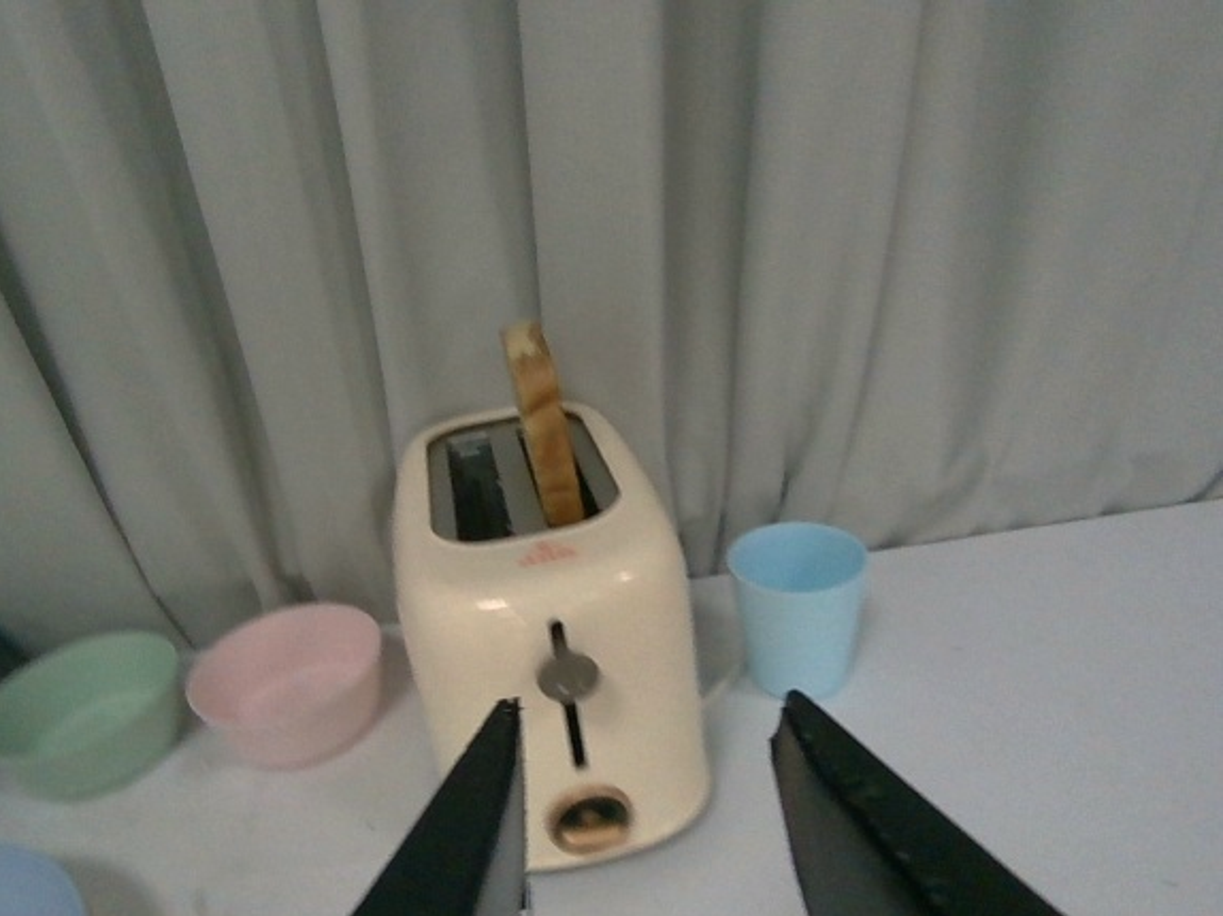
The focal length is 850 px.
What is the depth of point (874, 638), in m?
0.530
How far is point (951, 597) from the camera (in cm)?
55.7
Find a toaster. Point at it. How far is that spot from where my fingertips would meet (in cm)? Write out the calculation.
Where the fingertips would meet: at (609, 712), depth ≈ 10.0 cm
Toaster: at (567, 618), depth ≈ 33.9 cm
Forward = object depth - fingertip depth = 33.9 - 10.0 = 23.9 cm
Right of the fingertips ≈ 0.2 cm
Down from the fingertips ≈ 1.6 cm
Total distance = sqrt(forward^2 + right^2 + down^2) = sqrt(23.9^2 + 0.2^2 + 1.6^2) = 24.0 cm
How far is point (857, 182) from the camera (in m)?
0.453
